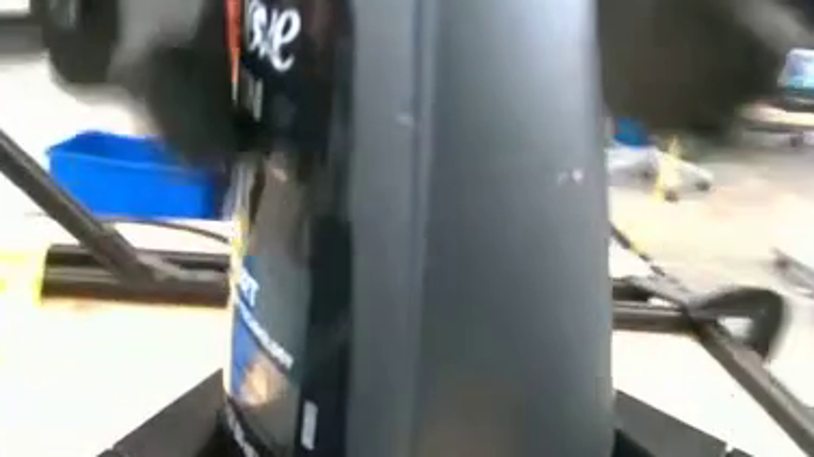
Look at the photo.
| vertical aim offset for the bottle near (405, 243), gripper frame | Up: 4 centimetres |
